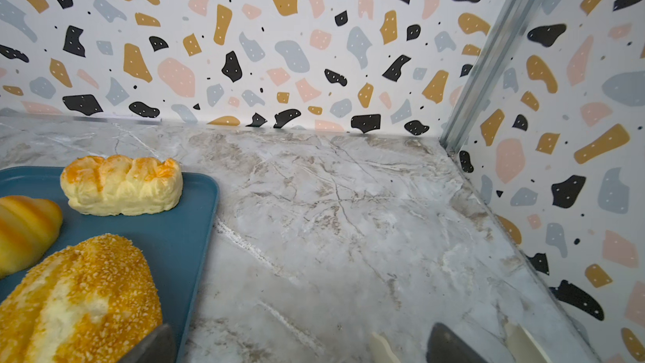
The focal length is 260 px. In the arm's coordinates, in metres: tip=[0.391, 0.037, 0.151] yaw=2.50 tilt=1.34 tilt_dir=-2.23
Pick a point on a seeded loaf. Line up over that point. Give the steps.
Seeded loaf: pixel (65, 320)
Going straight down, the gripper lands: below the image
Gap right in the image ≈ -0.140 m
Gap up in the image ≈ 0.032 m
Image right, in the arm's axes = (cos(yaw), sin(yaw)) = (cos(2.50), sin(2.50)) = (-0.801, 0.598)
Image up, in the arm's axes = (-sin(yaw), cos(yaw)) = (-0.598, -0.801)
Move = gap right × image right + gap up × image up = -0.140 × (-0.801, 0.598) + 0.032 × (-0.598, -0.801) = (0.093, -0.109) m
Target = tip + move = (0.391, 0.037) + (0.093, -0.109) = (0.484, -0.072) m
Distance to move = √(0.093² + (-0.109)²) = 0.143 m
Lined up already (within 0.02 m)? 0.143 ≥ 0.02, so no
